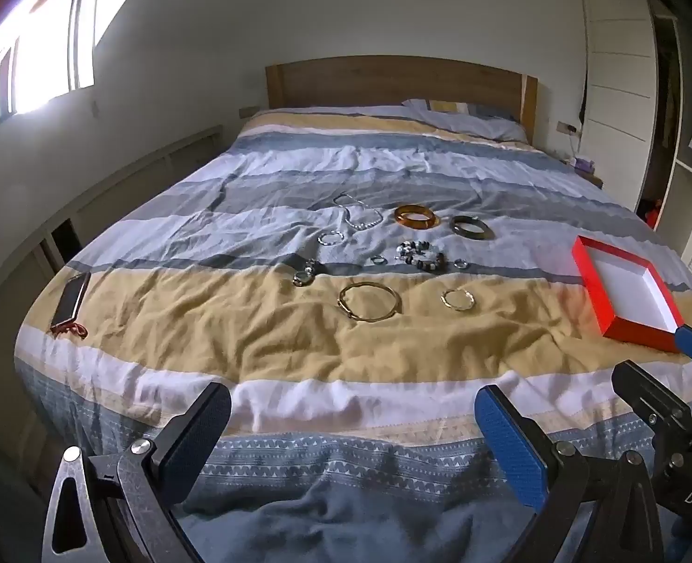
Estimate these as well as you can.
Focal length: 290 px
Prompt: Give the depth of the spot at pixel (345,116) relative to the camera. A rough figure will do.
Response: I'd say 1.4 m.

Prompt: How far off is the spot at pixel (550,177) from whoever took this picture? A rough figure will do.
Response: Its depth is about 0.8 m.

Prompt: What distance is the spot at pixel (127,333) from the camera at? A rough figure will do.
Response: Around 0.3 m.

Prompt: Estimate how far from the lens the spot at pixel (254,111) is. A rough figure will do.
Response: Looks like 1.8 m.

Prompt: Say the depth of the spot at pixel (529,123). A rough figure will do.
Response: Depth: 1.5 m.

Prompt: Where along the depth axis is the spot at pixel (431,82), counting from the camera? A rough figure will do.
Response: Estimated at 1.5 m.

Prompt: In the actual world, the spot at pixel (529,123) is how far from the spot at pixel (254,111)? A rough figure will do.
Response: It's about 2.0 m.

Prompt: Distance of the spot at pixel (431,82) relative to the spot at pixel (550,177)? A rough figure will do.
Response: Best guess: 1.2 m.

